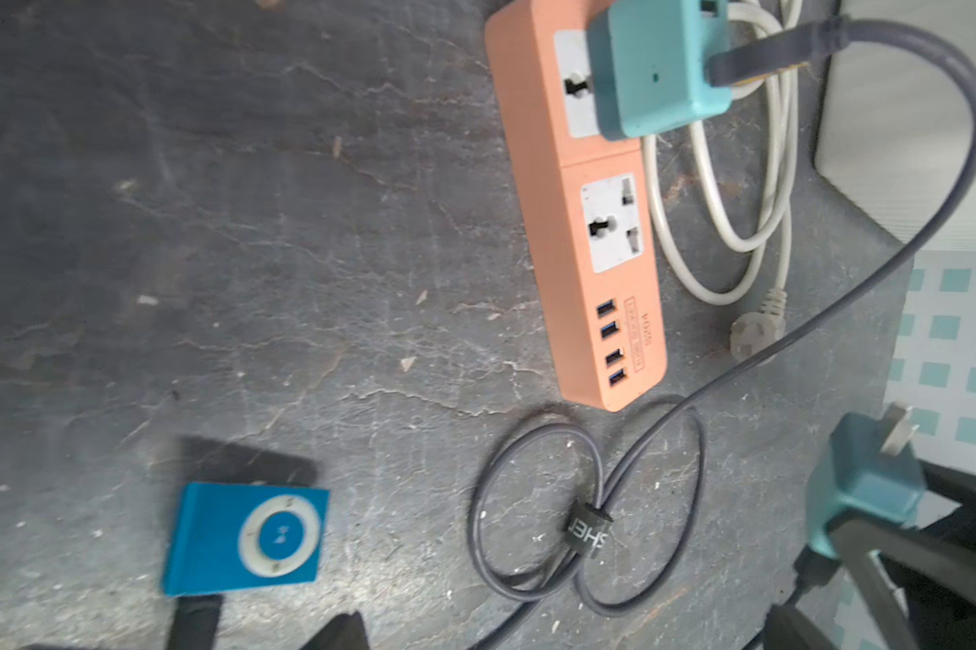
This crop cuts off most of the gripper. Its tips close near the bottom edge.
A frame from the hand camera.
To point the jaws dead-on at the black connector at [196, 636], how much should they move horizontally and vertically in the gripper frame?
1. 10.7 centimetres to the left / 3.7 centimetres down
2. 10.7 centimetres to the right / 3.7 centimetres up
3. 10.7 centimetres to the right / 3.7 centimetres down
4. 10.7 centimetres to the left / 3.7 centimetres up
1. 10.7 centimetres to the left / 3.7 centimetres down
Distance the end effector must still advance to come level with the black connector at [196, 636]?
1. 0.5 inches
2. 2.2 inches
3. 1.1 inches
3. 1.1 inches
